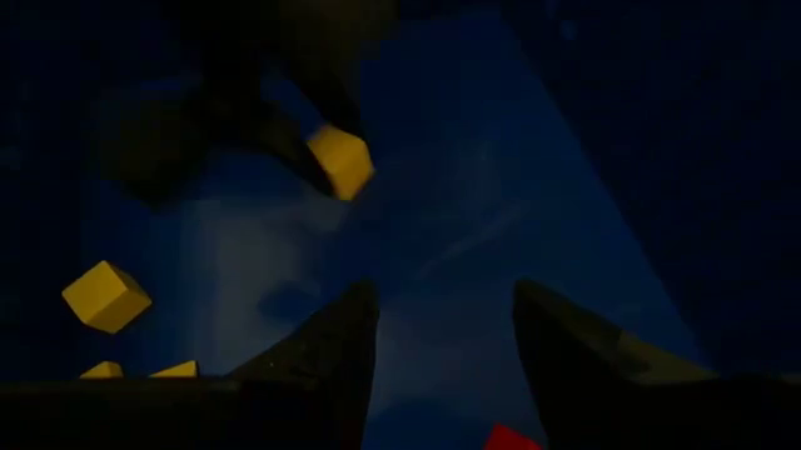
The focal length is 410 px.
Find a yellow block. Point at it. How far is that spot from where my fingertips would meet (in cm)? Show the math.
Where the fingertips would meet: pixel (443, 296), depth: about 10.9 cm
Yellow block: pixel (107, 299), depth: about 25.1 cm
Forward = object depth - fingertip depth = 25.1 - 10.9 = 14.2 cm
Right of the fingertips: about -19.5 cm
Down from the fingertips: about 2.6 cm
Straight-line distance = sqrt(forward^2 + right^2 + down^2) = sqrt(14.2^2 + (-19.5)^2 + 2.6^2) = 24.3 cm
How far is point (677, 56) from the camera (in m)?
0.23
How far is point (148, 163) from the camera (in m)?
0.16
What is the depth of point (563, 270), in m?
0.28
